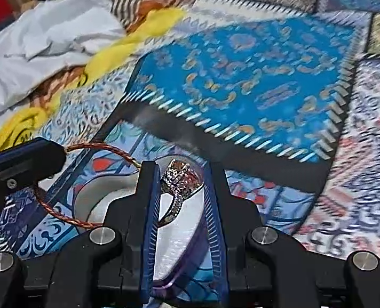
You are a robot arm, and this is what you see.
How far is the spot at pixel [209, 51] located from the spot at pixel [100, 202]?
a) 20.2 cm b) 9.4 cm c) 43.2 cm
a
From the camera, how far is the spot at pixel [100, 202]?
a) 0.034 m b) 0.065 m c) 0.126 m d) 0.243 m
d
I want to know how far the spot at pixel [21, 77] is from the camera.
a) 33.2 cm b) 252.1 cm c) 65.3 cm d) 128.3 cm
c
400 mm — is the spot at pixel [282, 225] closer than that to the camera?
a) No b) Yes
b
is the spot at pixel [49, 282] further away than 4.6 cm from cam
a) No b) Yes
b
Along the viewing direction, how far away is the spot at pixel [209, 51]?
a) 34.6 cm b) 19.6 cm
a
